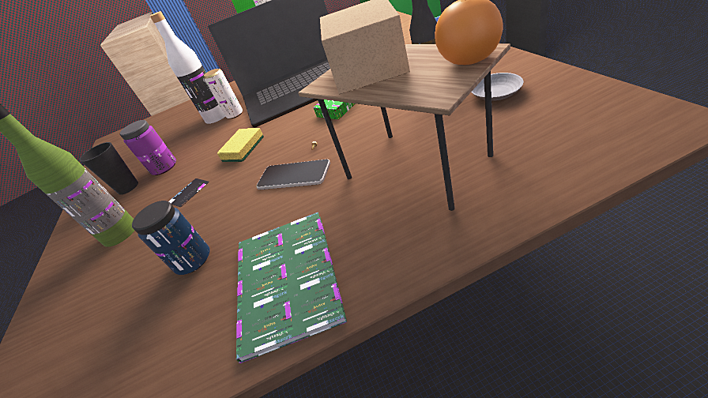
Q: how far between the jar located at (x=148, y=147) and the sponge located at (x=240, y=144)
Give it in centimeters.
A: roughly 22.7 cm
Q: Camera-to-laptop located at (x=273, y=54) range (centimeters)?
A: roughly 111.9 cm
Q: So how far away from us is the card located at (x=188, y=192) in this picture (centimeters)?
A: roughly 81.2 cm
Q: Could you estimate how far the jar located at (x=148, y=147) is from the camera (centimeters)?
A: roughly 86.6 cm
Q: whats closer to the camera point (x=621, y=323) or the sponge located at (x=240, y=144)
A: the sponge located at (x=240, y=144)
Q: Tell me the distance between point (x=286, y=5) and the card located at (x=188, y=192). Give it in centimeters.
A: roughly 65.4 cm
